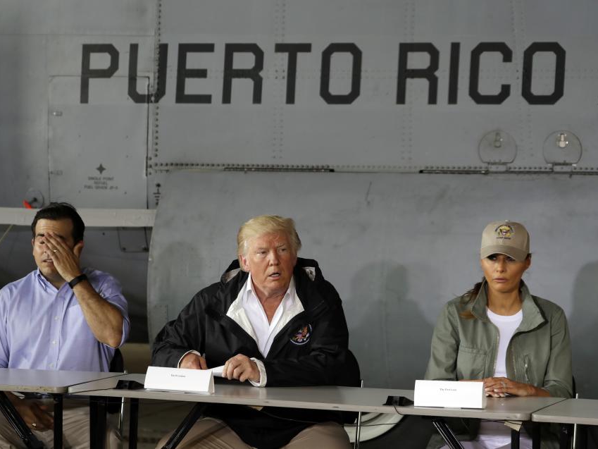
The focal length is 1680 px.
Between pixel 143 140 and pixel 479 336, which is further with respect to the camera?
pixel 143 140

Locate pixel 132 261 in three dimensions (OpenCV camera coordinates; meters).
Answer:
(-1.18, 0.26, 11.87)

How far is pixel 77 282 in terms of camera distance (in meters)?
8.42

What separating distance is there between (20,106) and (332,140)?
7.69 feet

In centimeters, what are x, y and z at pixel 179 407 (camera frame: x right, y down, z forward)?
(-96, 146, 1343)

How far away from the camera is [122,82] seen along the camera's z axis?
11.5m

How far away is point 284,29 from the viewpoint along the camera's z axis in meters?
11.1

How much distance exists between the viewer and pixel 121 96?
11462 mm

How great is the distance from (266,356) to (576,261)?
279 cm

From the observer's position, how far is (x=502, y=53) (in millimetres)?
10656

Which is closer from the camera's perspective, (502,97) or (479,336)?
(479,336)

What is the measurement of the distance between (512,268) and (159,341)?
1679mm

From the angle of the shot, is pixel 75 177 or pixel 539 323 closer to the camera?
pixel 539 323

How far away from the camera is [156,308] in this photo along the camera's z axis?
10425 millimetres

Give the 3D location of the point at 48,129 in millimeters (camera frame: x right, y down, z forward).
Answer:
(-1745, -662, 11685)

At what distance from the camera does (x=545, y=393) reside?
279 inches

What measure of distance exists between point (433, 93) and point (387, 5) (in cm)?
67

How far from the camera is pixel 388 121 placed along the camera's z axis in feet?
35.6

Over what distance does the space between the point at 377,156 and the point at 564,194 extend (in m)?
1.38

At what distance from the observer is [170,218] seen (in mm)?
10612

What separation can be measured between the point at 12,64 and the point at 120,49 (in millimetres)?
842
